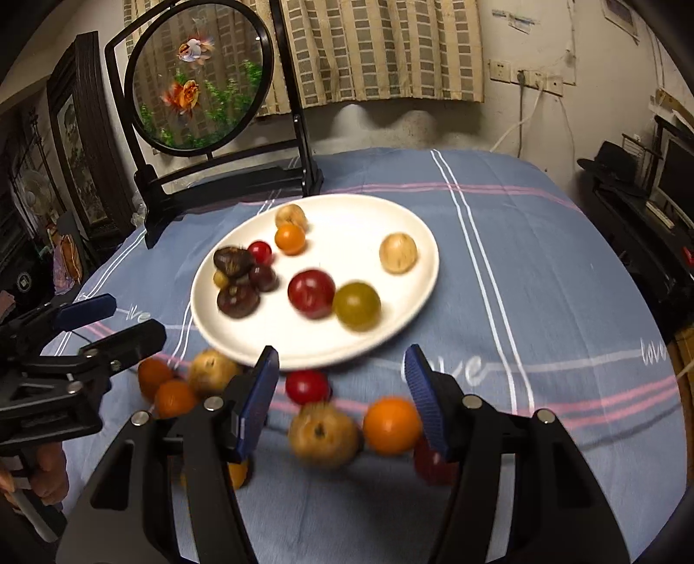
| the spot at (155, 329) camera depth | 4.5 in. |
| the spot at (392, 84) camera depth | 27.9 in. |
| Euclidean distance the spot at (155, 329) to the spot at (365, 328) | 5.9 in. |
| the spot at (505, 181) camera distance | 13.9 in. |
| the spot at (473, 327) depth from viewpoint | 7.9 in. |
